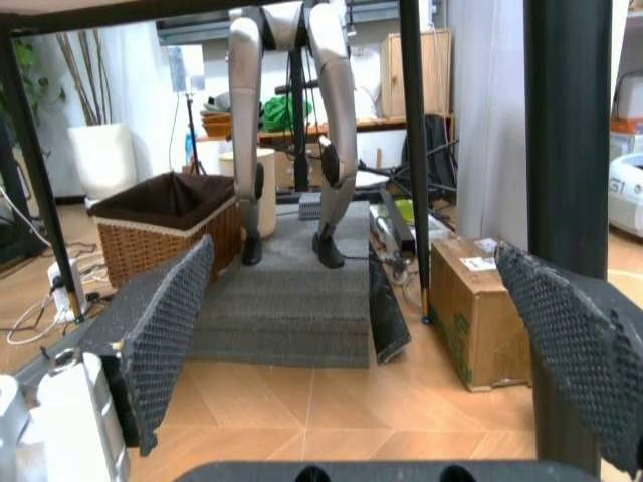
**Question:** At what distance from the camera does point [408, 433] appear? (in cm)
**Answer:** About 70.8 centimeters from the camera.

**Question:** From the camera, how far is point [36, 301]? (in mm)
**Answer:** Approximately 1369 millimeters.

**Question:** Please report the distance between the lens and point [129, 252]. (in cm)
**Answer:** Maybe 98.3 centimeters.

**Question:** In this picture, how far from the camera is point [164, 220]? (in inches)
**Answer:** It's roughly 37.4 inches from the lens.

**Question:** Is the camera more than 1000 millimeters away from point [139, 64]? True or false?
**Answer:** true

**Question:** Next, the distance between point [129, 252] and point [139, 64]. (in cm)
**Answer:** It comes to 204.3 centimeters.

